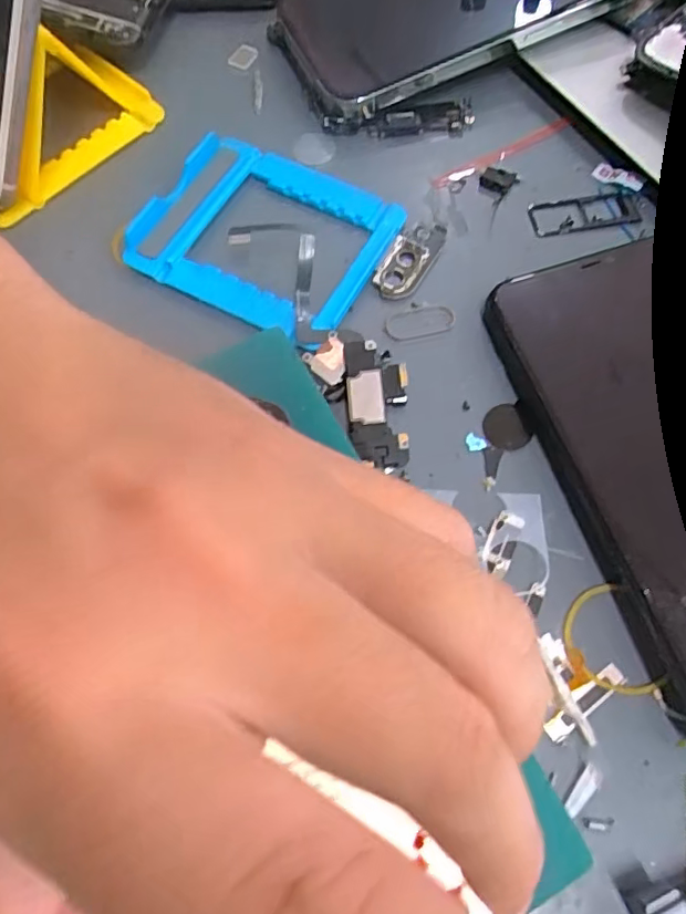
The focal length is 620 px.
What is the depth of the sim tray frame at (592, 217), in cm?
23.0
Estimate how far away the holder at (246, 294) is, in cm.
22.2
